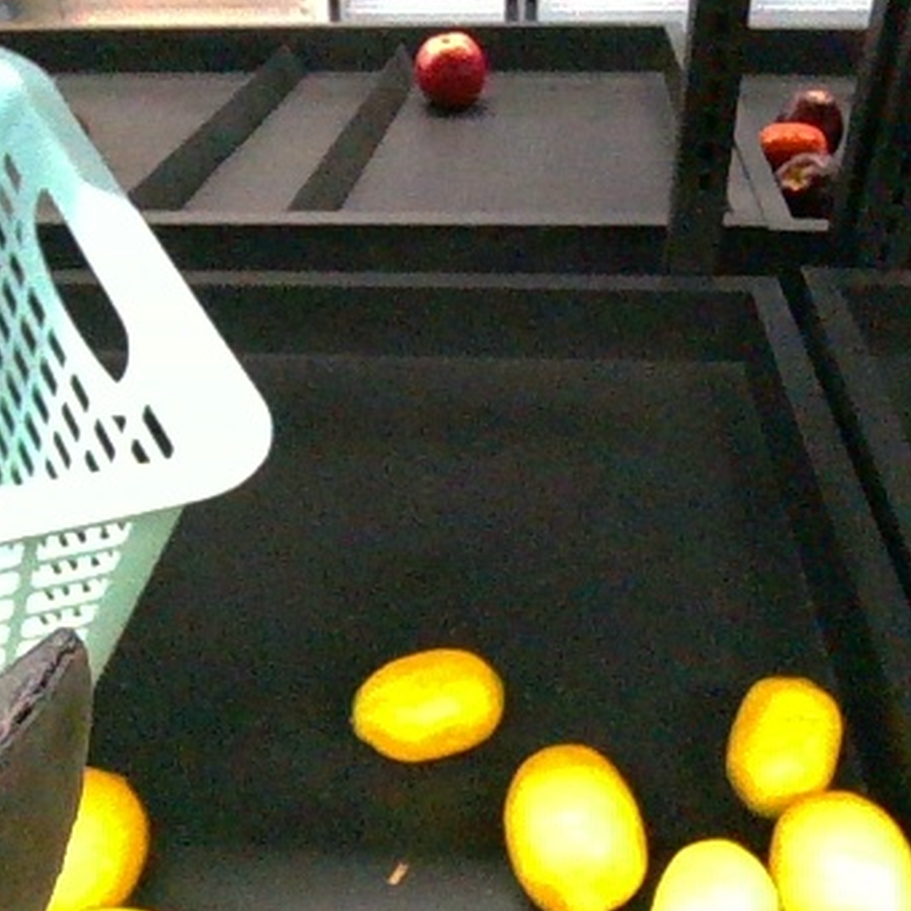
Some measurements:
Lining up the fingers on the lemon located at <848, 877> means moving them 17.0 cm right and 33.1 cm down.
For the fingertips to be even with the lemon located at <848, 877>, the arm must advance 23.1 cm.
